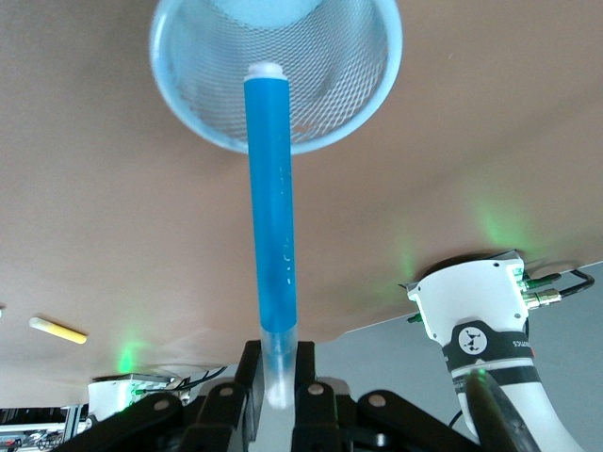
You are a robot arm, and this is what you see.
Give your best guess for how wide the blue marker is.
(A) 14mm
(B) 25mm
(C) 43mm
=> A
Let me know the depth of the blue marker.
(A) 60mm
(B) 113mm
=> B
